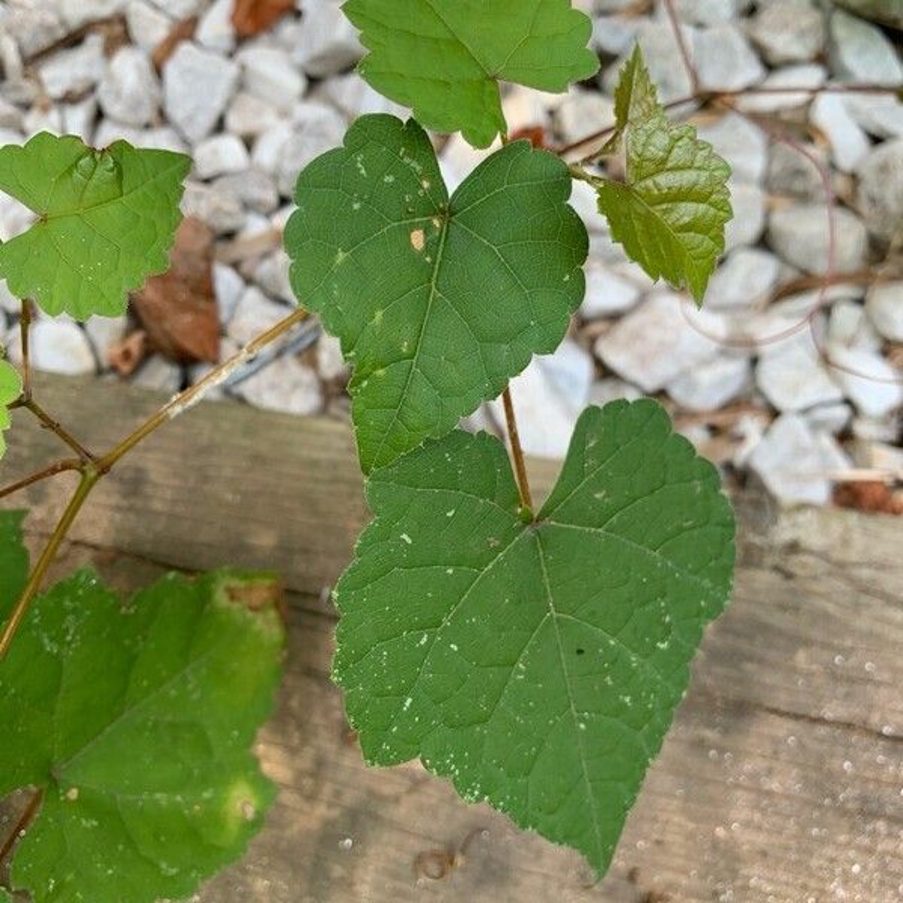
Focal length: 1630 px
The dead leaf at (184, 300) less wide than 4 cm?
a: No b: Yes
b: Yes
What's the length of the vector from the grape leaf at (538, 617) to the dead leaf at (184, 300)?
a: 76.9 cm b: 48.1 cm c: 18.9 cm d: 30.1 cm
c: 18.9 cm
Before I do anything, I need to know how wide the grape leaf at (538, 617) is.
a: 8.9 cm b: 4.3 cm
a: 8.9 cm
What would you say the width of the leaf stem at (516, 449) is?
0.2 cm
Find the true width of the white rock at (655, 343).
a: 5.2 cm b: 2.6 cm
b: 2.6 cm
